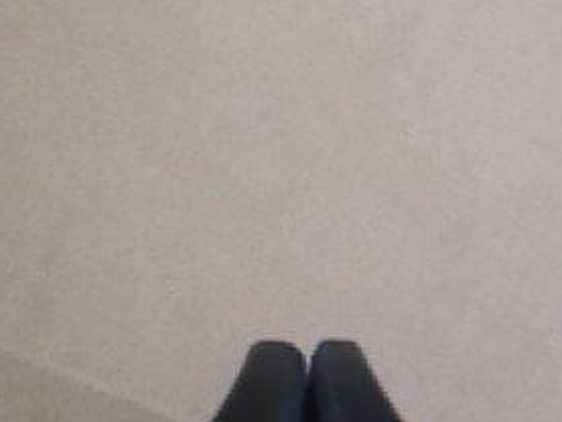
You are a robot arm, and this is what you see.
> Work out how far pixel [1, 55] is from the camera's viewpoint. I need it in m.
Seen from the camera, pixel [1, 55] lies at a depth of 0.314 meters.
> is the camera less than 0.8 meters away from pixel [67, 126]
yes
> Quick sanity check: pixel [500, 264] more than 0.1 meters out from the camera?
yes
